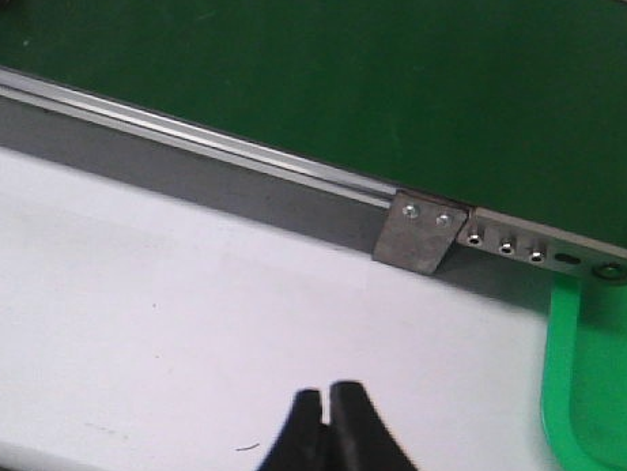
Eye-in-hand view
(1) Estimate the true distance between the point at (120, 373) and the point at (433, 387). A rough figure will do.
Solution: Roughly 151 mm
(2) Depth reading at the point at (53, 321)? A rough figure will do.
Solution: Roughly 322 mm
(3) Between the point at (53, 321) and the point at (446, 253), what's the distance? A rough figure will do.
Solution: Roughly 202 mm
(4) Now find how far the point at (480, 214) is from the point at (333, 3). A rough figure will do.
Solution: Roughly 133 mm
(5) At what distance from the camera does the point at (433, 387) appear? A rough figure will do.
Solution: Roughly 328 mm
